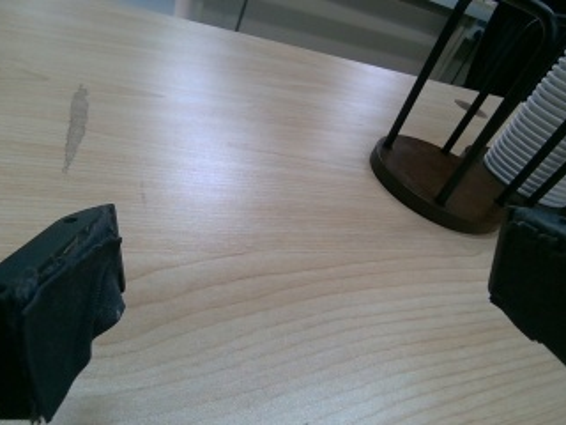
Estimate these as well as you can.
Depth of the surface at (154, 381) from the viewer?
Options: 20.4 cm | 12.2 cm
12.2 cm
Between the surface at (202, 293) and the surface at (504, 208), how far is it?
Options: 15.8 cm | 10.4 cm | 24.0 cm
24.0 cm
How much depth separates the surface at (267, 254) from the surface at (504, 208)?
Options: 19.2 cm | 10.5 cm
10.5 cm
